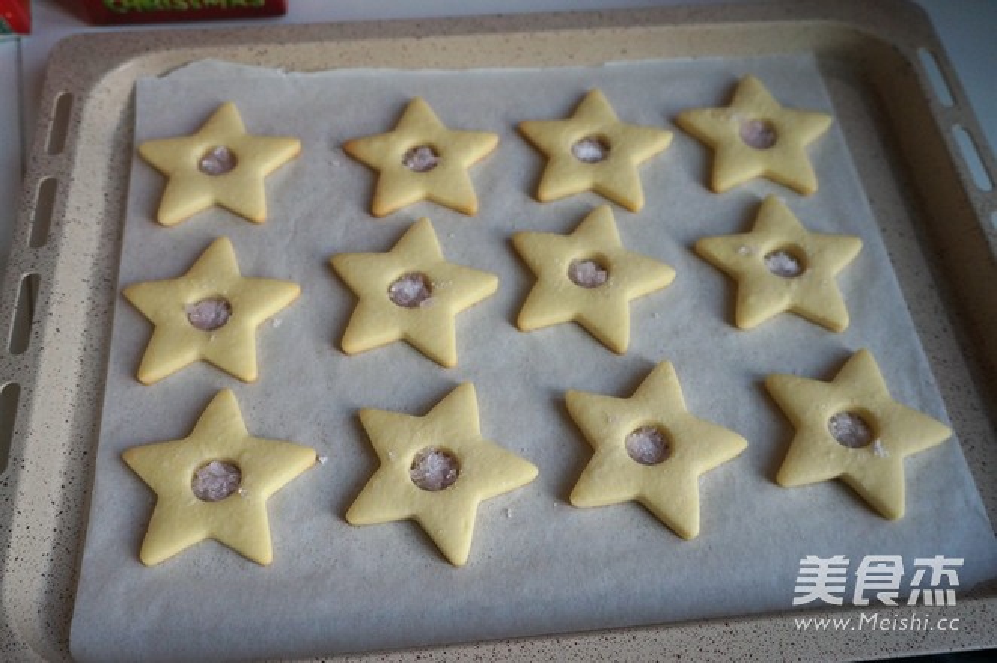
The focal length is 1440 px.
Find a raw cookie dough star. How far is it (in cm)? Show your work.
Location: (222, 513)
Endpoints: (139, 553), (289, 442)
Span in the image = sqrt((289 - 139)**2 + (553 - 442)**2) = 187 px
Real span ~ 7.1 cm
Depth = focal length * real span / span in the image = 1440 * 7.1 / 187 = 54.7 cm
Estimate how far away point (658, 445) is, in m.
0.57
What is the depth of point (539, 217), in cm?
63.0
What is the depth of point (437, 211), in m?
0.63
